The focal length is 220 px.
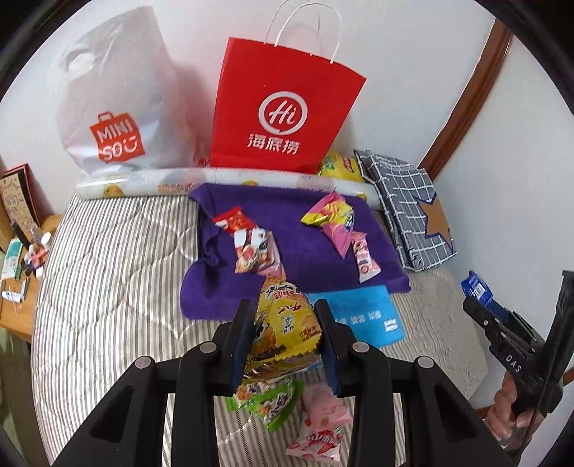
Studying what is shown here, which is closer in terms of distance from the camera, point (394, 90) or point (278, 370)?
point (278, 370)

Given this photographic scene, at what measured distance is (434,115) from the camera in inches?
18.44

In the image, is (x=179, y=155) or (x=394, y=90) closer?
(x=179, y=155)

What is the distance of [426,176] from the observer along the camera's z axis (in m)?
0.54

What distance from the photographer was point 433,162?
0.59 metres

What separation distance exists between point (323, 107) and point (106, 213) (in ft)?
1.38

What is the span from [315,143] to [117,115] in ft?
1.15

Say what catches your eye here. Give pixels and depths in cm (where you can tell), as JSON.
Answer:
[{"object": "white MINISO plastic bag", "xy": [118, 104]}, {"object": "red-and-white packet", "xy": [254, 247], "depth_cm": 26.0}, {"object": "small pink packet", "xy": [364, 257], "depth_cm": 35.9}, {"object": "light blue box", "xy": [362, 316], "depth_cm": 25.0}, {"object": "red paper bag", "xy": [283, 107], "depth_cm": 31.6}, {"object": "purple towel", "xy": [297, 251], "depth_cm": 35.3}]

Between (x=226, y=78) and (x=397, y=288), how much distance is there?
1.491 ft

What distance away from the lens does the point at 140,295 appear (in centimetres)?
24.1

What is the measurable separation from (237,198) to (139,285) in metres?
0.21

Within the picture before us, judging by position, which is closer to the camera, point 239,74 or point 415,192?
point 239,74

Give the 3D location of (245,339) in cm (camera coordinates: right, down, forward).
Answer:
(-1.7, 3.9, 8.9)

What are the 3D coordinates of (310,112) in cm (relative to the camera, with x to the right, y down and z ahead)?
(4.6, -23.8, 33.0)

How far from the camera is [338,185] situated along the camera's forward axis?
43.4 cm

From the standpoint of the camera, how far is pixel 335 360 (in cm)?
6.8

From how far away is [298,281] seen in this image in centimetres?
32.0

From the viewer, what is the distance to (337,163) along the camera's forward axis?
49.9 centimetres
